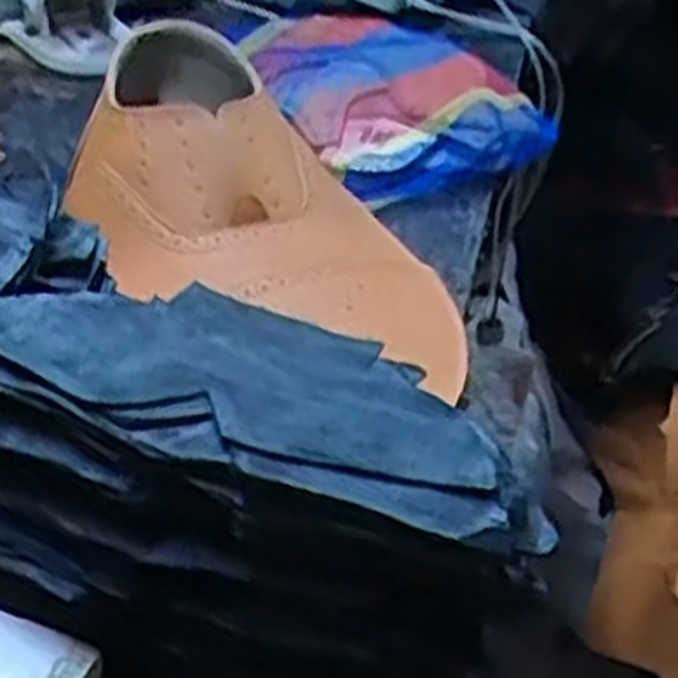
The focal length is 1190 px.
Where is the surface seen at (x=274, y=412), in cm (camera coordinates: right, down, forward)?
(-2.1, 2.4, 38.8)

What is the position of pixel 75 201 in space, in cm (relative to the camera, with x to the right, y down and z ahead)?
(-14.6, -7.6, 65.4)

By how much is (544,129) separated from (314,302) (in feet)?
0.886

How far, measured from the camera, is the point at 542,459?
1.412 meters

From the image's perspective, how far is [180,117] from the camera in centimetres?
62.3

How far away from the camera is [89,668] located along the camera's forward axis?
396 mm

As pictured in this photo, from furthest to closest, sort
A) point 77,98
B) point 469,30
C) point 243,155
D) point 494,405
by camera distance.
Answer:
point 494,405 > point 469,30 > point 77,98 > point 243,155

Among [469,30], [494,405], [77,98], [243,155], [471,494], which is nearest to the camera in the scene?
[471,494]

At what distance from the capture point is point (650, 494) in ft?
3.641

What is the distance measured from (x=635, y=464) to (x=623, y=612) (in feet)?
0.498

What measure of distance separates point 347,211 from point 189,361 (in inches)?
11.84

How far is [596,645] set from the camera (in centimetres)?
107.6

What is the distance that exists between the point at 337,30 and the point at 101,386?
52.8cm

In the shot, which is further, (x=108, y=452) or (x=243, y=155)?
(x=243, y=155)

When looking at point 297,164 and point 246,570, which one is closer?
point 246,570

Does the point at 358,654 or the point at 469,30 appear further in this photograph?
the point at 469,30

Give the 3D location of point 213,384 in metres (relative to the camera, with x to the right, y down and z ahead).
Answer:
(-0.042, 0.015, 0.397)

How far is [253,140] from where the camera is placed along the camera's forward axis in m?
0.640

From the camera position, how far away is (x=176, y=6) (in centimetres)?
96.6

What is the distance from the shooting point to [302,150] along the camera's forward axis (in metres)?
0.702

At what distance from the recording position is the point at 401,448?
373mm

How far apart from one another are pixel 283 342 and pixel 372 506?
0.101m

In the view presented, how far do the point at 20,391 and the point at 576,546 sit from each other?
116.2cm
